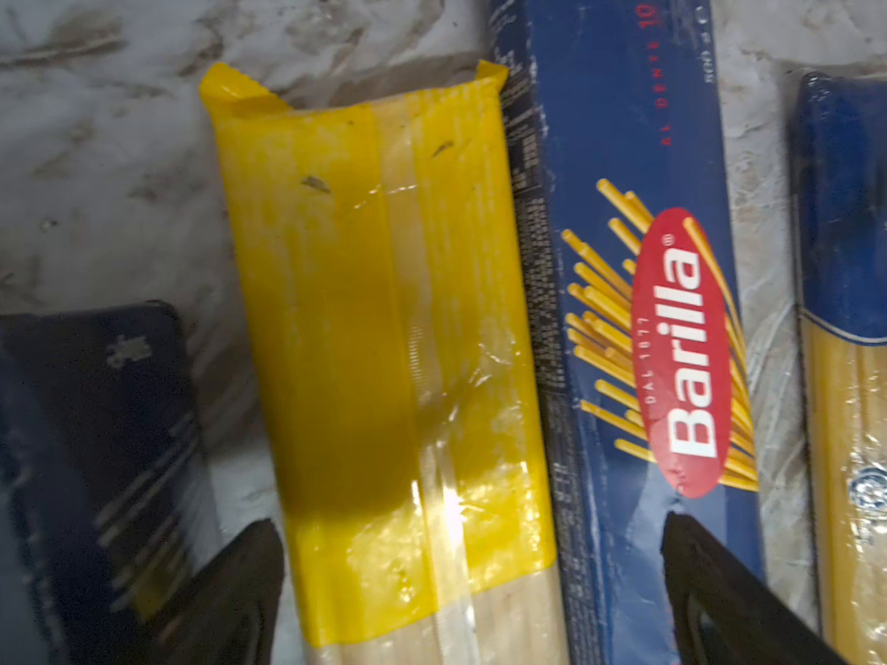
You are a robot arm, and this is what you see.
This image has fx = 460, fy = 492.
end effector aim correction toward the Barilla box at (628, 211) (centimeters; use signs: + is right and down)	(5, -4)
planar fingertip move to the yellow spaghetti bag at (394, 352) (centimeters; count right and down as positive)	(-2, -1)
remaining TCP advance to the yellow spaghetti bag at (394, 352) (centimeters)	4
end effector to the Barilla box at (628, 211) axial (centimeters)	7
